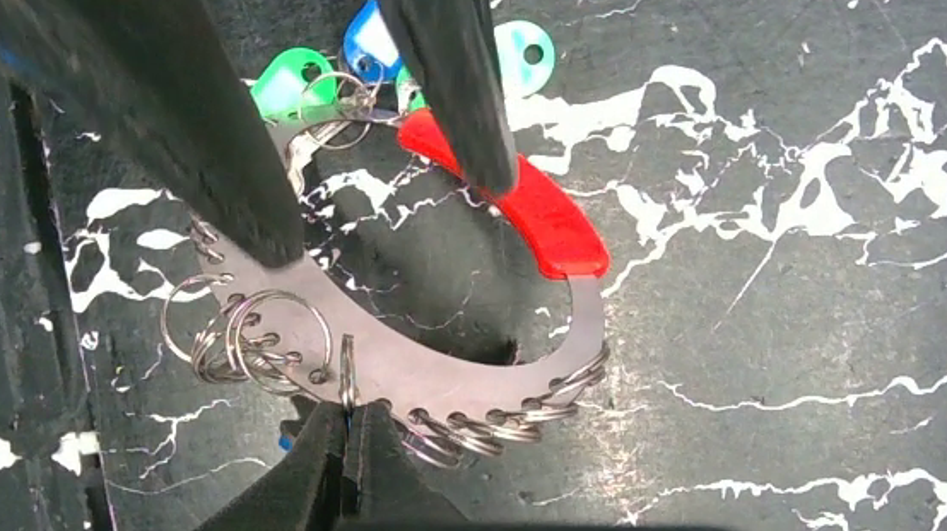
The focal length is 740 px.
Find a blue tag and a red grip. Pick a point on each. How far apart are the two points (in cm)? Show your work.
Blue tag: pixel (370, 50), depth ≈ 22.4 cm
Red grip: pixel (546, 215), depth ≈ 18.5 cm
Difference across the image ≈ 7.2 cm
Depth difference = 22.4 - 18.5 = 3.9 cm
Distance = √(difference across the image² + depth difference²) = √(7.2² + 3.9²) = 8.2 cm
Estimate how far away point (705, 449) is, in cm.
23.4
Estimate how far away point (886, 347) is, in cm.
22.5
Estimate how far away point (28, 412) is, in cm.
25.9
